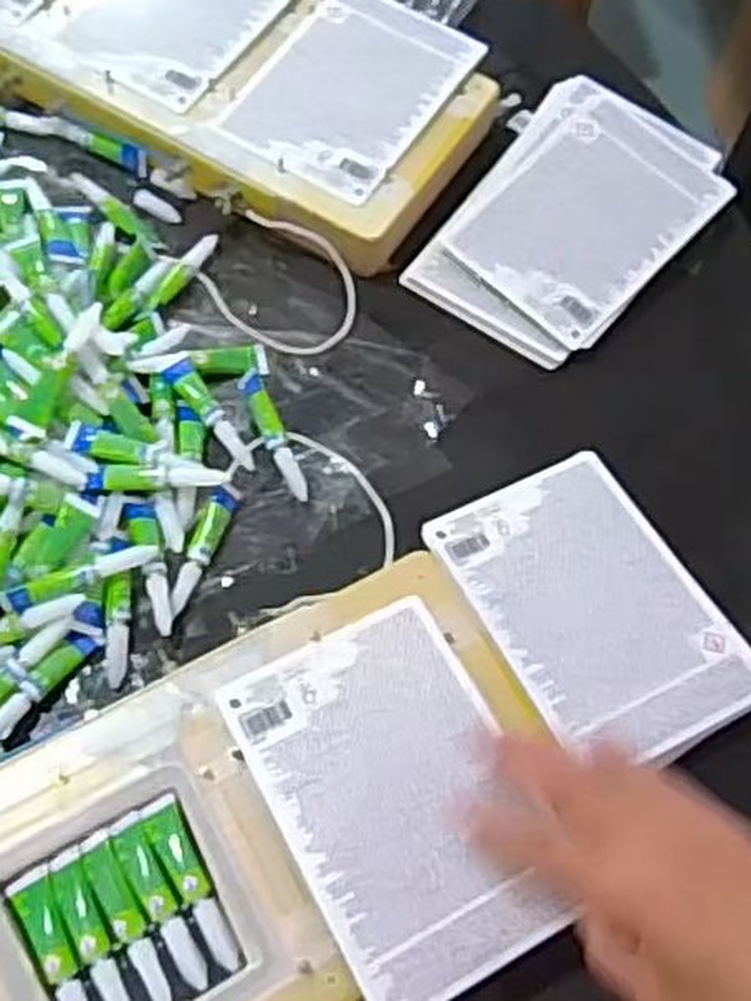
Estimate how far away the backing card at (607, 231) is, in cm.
69.1
